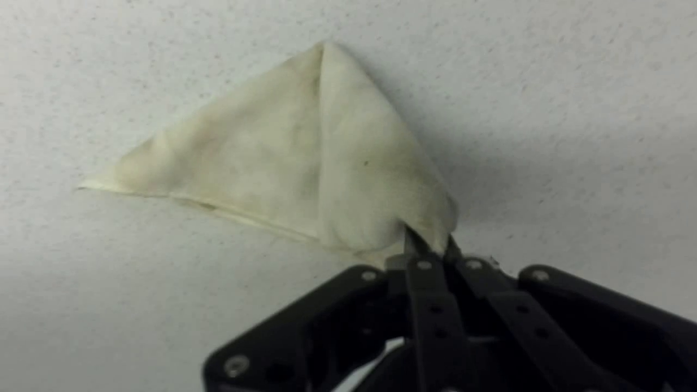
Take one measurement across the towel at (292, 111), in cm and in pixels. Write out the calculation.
True size: about 14.0 cm
Endpoints: (262, 227), (309, 48)
Apparent size = sqrt((309 - 262)^2 + (227 - 48)^2) = 185 px
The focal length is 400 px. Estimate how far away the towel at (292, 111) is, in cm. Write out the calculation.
Distance = focal length * true size / apparent size = 400 * 14.0 / 185 = 30.3 cm
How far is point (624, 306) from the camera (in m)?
0.10
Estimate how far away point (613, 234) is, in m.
0.33
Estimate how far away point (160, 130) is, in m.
0.29
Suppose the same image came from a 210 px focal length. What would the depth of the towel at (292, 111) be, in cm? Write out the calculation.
Distance = focal length * true size / apparent size = 210 * 14.0 / 185 = 15.9 cm
